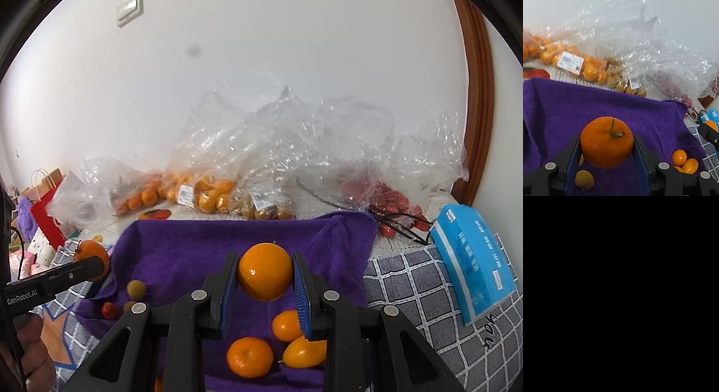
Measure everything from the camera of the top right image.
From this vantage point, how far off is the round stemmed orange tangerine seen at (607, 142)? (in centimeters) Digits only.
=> 10
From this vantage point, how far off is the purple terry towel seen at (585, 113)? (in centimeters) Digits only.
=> 24
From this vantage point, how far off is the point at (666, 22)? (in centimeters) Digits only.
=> 38
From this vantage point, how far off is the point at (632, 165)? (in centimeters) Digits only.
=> 21
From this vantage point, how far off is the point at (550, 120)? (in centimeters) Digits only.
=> 20
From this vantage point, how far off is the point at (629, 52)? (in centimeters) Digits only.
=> 35
